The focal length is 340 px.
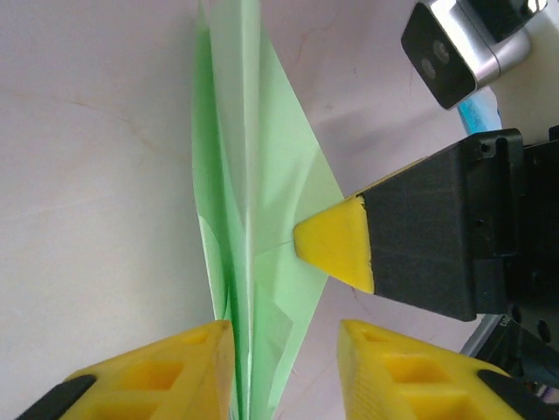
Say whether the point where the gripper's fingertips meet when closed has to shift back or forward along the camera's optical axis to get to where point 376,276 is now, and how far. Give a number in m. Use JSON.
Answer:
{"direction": "forward", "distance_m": 0.030}

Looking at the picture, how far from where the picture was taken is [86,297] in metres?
0.123

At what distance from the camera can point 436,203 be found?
0.364ft

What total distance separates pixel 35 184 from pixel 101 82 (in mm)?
44

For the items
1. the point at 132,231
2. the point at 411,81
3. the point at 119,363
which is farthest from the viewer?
the point at 411,81

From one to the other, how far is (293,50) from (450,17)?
0.083 m

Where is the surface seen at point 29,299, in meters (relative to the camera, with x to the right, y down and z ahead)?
(-0.083, 0.030, 0.113)

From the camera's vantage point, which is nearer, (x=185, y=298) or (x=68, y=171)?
(x=68, y=171)

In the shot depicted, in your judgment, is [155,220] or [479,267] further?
[155,220]

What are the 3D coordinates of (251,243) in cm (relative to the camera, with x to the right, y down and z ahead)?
(-1.0, 1.2, 12.4)

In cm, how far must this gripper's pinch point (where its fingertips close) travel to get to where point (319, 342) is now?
10.9

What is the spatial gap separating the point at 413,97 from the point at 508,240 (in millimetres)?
167

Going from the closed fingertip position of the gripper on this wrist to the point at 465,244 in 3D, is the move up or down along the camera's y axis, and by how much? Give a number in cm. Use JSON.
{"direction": "up", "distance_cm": 2.4}

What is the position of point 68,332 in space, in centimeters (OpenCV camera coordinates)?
(-7.4, 4.3, 12.0)

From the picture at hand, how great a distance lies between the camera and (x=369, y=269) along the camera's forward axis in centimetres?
12.4

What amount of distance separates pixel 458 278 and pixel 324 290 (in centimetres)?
9.4

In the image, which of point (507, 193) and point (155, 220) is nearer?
point (507, 193)

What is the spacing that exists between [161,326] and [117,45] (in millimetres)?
112

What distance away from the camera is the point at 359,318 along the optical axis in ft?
0.698

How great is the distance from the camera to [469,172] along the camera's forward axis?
0.360 ft

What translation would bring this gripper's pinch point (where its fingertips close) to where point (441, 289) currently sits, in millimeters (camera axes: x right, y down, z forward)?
(52, -9, 19)

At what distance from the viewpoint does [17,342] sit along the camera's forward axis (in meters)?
0.111

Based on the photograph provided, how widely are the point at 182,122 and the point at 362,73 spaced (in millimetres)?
128

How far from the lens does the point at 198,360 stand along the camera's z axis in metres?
0.069

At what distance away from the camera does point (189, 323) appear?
14.6 cm

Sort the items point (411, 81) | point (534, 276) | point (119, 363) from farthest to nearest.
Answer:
point (411, 81), point (534, 276), point (119, 363)

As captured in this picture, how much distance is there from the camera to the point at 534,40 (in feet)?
0.383
